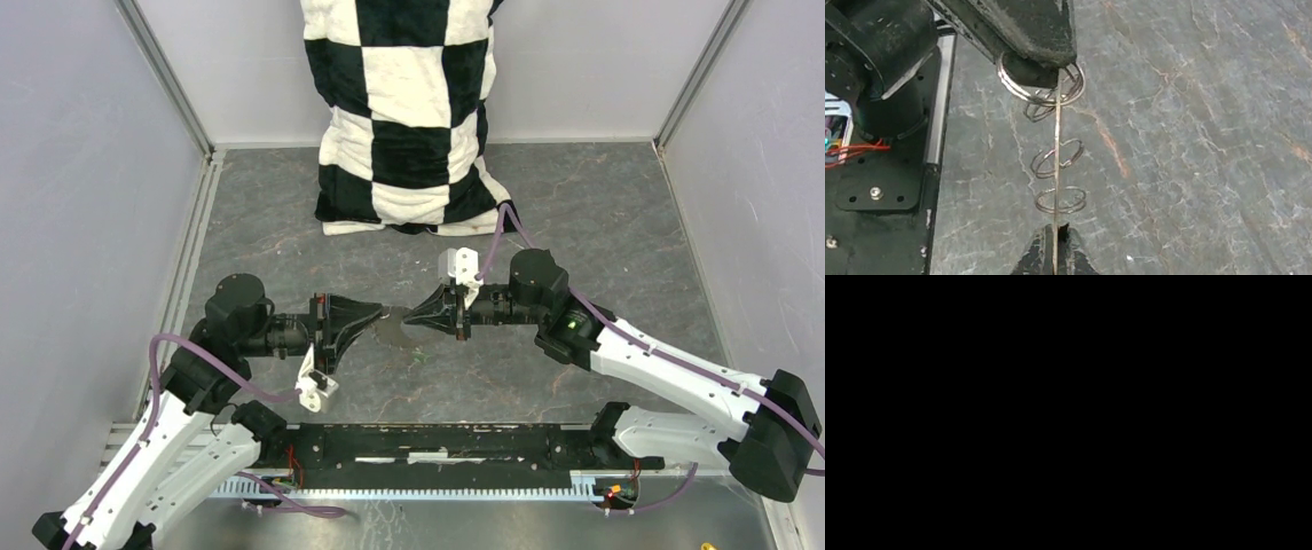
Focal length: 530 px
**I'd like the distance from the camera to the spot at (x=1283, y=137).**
50.3 centimeters.

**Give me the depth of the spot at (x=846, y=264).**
40.6 centimeters.

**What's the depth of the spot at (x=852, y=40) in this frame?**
36.2 centimeters.

